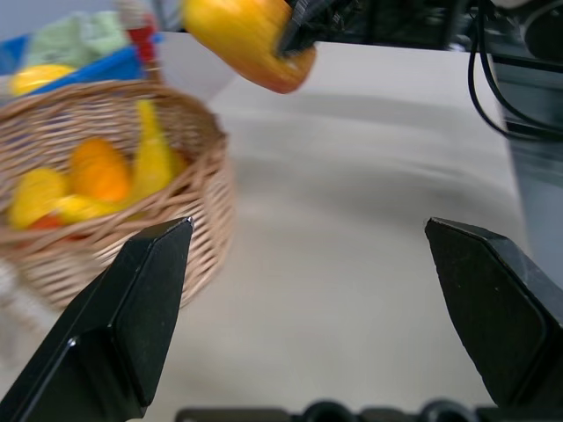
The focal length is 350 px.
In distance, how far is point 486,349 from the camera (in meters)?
0.07

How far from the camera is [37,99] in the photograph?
11.15 inches

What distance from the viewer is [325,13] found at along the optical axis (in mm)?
202

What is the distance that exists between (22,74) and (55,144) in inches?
9.65

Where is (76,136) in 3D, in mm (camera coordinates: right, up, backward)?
(-189, 69, -318)

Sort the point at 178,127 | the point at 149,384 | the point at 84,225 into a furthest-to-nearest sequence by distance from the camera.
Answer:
the point at 178,127 → the point at 84,225 → the point at 149,384

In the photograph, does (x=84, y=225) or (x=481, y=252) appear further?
(x=84, y=225)

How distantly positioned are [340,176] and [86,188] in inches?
9.18

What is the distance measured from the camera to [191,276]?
0.795 feet

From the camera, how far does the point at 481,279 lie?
3.00 inches

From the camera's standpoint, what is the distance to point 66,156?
1.046 ft

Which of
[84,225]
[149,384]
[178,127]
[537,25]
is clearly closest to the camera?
[149,384]

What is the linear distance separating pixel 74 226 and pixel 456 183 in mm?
332

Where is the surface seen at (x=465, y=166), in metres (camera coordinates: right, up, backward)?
(0.196, 0.048, -0.365)

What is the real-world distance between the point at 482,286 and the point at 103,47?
0.58 meters

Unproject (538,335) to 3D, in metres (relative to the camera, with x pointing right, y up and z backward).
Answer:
(0.045, -0.022, -0.060)

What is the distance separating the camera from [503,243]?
0.243 ft

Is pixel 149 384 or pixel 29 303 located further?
pixel 29 303

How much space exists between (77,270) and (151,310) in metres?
0.14

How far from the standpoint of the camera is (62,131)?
0.31 metres

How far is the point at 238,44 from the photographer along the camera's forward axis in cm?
19.4

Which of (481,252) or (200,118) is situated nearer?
(481,252)

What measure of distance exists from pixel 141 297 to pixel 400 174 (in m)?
0.33
